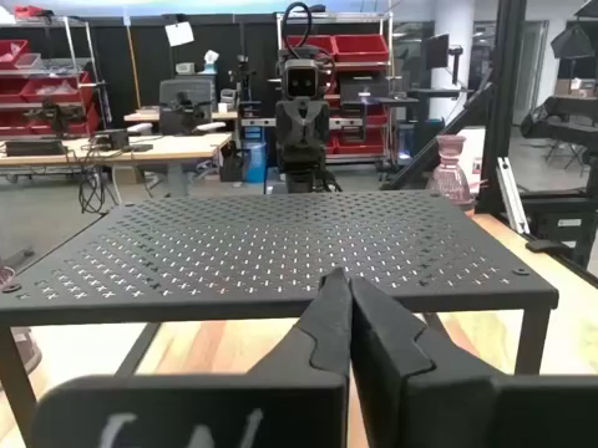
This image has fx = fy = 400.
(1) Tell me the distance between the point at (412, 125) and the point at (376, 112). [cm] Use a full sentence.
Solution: The point at (412, 125) and the point at (376, 112) sit about 48.5 cm from each other.
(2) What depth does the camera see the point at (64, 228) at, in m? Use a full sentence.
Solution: Relative to the camera, the point at (64, 228) sits at a depth of 3.316 m.
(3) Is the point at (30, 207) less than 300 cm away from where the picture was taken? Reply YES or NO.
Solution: NO
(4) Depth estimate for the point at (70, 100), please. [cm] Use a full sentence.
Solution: The distance from the camera to the point at (70, 100) is 406.3 cm.
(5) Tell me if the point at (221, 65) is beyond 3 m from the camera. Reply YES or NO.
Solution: YES
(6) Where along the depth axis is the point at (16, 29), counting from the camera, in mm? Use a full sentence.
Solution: Seen from the camera, the point at (16, 29) lies at a depth of 4137 mm.
